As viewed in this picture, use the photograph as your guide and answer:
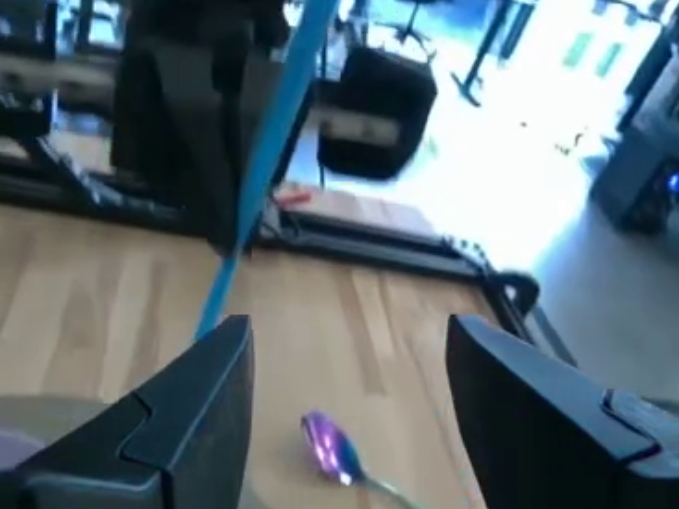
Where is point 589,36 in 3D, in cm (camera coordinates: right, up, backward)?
(198.4, 173.9, -484.7)

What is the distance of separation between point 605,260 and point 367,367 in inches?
111.91

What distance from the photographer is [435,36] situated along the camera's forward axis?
15.467 ft

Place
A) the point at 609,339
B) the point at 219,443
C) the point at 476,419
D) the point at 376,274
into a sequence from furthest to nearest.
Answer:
the point at 609,339 > the point at 376,274 > the point at 476,419 > the point at 219,443

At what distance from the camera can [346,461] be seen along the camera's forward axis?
48.9 centimetres

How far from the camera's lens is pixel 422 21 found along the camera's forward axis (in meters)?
4.658

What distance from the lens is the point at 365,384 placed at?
0.588 metres

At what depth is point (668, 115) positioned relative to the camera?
359.7 cm

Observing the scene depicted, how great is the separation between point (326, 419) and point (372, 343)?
15.6 cm

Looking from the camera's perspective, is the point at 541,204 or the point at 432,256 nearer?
the point at 432,256

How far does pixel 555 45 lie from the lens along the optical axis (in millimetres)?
4914

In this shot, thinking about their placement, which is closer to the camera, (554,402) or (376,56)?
(554,402)

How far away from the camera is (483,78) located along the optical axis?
4.840 m

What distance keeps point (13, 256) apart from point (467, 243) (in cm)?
56.2

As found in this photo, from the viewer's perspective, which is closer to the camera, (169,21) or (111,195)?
(169,21)

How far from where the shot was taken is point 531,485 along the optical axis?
0.083 m

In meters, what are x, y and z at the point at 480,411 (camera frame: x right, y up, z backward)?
(0.022, -0.025, -0.099)

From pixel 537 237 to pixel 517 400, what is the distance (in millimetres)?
3140

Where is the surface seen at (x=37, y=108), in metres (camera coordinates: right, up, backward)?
(-0.111, 0.054, -0.214)

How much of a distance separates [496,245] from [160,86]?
2775 mm

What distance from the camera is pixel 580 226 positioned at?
3351mm

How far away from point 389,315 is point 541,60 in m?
4.869

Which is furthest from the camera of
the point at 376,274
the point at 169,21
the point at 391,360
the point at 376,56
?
the point at 376,274
